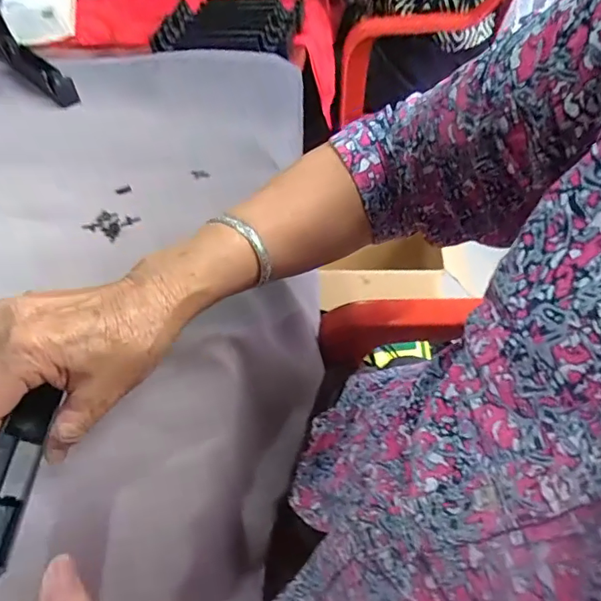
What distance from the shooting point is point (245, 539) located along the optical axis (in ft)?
1.220

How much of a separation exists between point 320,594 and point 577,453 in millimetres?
263

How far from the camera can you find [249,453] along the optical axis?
0.379 meters

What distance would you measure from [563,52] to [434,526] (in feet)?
0.770

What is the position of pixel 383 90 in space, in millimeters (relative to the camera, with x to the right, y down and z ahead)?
(163, -398, 1011)

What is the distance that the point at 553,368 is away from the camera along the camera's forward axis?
0.633 feet

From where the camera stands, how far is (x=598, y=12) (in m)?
0.228

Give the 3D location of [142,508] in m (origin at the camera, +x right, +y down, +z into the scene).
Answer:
(-0.099, 0.132, 0.286)

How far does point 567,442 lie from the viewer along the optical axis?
18.0 cm

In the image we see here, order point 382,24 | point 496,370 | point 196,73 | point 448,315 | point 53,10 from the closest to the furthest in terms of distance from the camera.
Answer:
point 496,370 → point 448,315 → point 196,73 → point 53,10 → point 382,24

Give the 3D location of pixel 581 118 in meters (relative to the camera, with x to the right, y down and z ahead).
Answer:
(0.135, -0.084, 0.244)

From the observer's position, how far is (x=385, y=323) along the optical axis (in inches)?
18.05

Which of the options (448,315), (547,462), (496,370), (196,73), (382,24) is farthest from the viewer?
(382,24)

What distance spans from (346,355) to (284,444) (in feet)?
0.371

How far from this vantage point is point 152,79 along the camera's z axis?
72.5 centimetres

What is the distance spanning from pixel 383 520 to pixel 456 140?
0.763 ft

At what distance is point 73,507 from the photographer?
0.314 m

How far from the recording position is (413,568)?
9.87 inches

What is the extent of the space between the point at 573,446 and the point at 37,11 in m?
0.925

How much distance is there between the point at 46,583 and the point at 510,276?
0.257m

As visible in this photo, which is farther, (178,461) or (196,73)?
(196,73)

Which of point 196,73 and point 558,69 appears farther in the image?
point 196,73

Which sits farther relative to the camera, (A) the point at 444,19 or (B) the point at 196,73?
(A) the point at 444,19
